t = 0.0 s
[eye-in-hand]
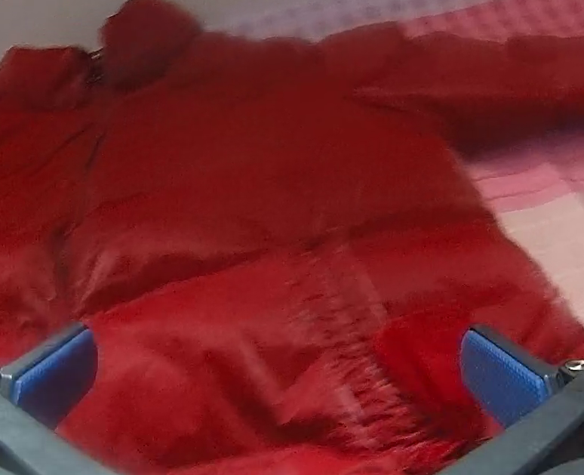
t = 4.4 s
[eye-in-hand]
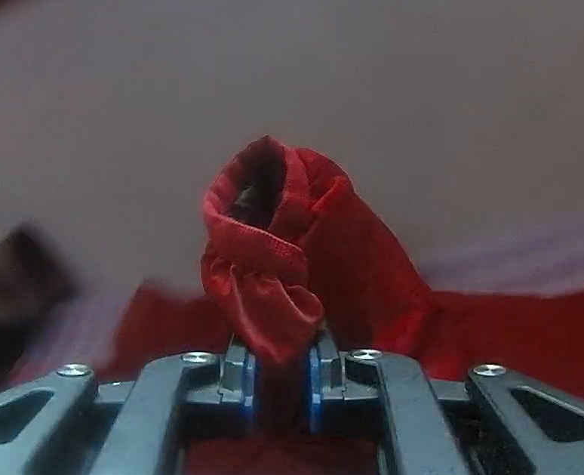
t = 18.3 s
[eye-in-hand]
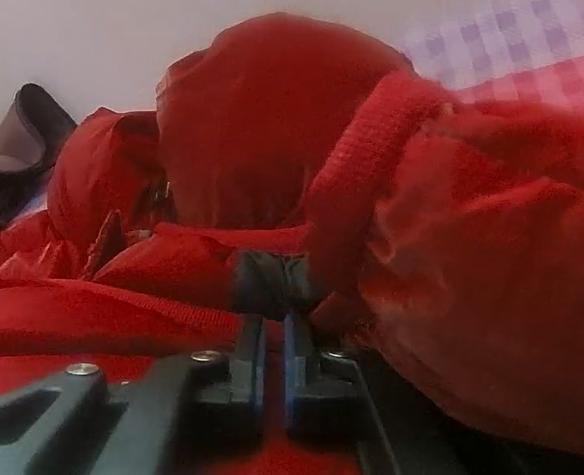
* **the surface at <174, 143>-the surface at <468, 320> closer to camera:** the surface at <468, 320>
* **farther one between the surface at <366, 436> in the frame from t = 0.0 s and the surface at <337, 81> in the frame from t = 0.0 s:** the surface at <337, 81> in the frame from t = 0.0 s
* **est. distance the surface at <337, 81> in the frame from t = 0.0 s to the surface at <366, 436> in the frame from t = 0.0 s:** 31.0 cm
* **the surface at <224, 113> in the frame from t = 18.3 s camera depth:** 19.0 cm
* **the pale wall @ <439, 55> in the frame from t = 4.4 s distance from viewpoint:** 42.0 cm
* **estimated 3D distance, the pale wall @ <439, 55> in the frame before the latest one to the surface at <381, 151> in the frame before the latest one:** 9.6 cm
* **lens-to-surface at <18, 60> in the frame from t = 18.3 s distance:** 57.4 cm
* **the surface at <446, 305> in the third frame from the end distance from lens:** 23.1 cm
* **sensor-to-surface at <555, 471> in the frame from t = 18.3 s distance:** 6.0 cm
